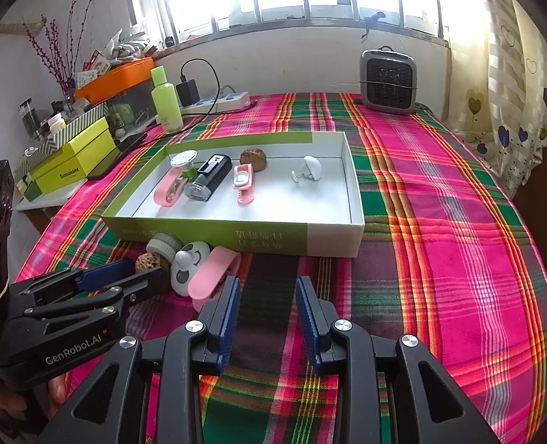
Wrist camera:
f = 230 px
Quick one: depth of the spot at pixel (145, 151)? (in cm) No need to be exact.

The camera is 38 centimeters from the spot at pixel (145, 151).

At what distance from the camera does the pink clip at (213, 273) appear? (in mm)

Depth: 141 millimeters.

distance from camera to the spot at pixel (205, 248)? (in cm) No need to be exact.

Roughly 16 centimeters.

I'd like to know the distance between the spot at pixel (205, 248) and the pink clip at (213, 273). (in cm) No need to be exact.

About 3 centimeters, straight-line.

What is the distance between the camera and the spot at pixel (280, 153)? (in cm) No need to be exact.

I'd estimate 27 centimeters.

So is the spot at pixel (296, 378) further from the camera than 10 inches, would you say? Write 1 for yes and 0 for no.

0

